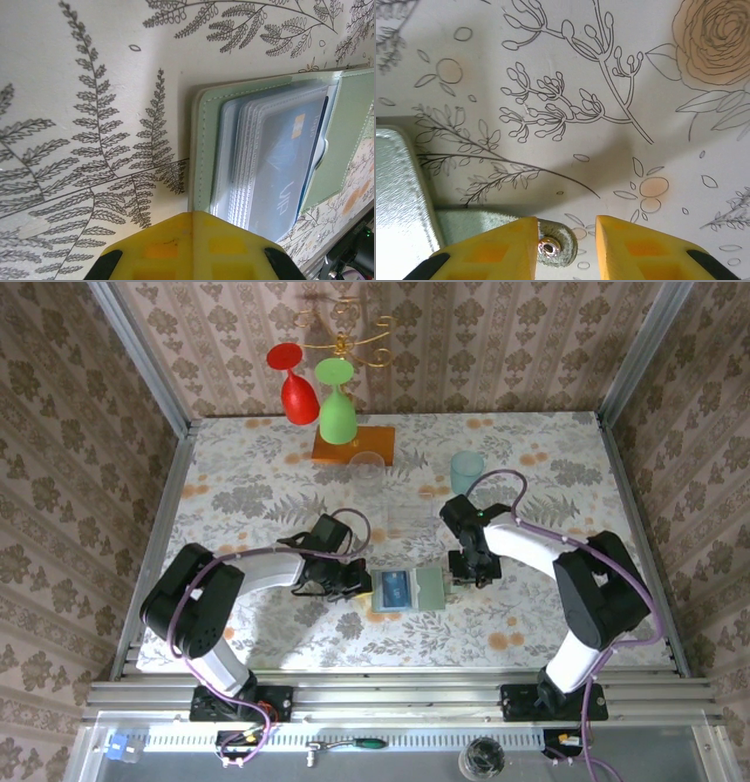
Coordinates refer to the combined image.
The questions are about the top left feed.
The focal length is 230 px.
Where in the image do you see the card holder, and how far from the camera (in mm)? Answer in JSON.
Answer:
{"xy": [203, 145], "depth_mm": 82}

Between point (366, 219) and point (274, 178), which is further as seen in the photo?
point (366, 219)

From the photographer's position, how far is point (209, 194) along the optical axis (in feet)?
0.306

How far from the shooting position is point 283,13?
91 millimetres

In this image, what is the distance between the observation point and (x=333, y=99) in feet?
0.428

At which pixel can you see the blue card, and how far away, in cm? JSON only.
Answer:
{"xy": [293, 163], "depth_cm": 11.2}

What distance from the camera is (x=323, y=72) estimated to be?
0.118 m

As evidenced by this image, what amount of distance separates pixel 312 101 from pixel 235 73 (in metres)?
0.043

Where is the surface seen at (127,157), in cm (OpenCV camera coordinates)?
(-2.0, 0.6, 7.2)

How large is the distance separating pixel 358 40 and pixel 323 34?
0.046 metres

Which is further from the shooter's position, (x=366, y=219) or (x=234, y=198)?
(x=366, y=219)

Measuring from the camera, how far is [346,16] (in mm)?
120

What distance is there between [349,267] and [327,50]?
0.398 m

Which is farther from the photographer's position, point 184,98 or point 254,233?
point 254,233

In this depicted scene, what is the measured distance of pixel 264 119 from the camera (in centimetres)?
8.4

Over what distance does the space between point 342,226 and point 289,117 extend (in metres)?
0.312

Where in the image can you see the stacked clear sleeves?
(245,151)

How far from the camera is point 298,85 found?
0.337 feet

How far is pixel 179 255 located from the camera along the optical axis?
6.1 centimetres

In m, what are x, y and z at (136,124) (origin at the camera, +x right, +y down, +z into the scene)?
(-0.016, -0.005, 0.070)
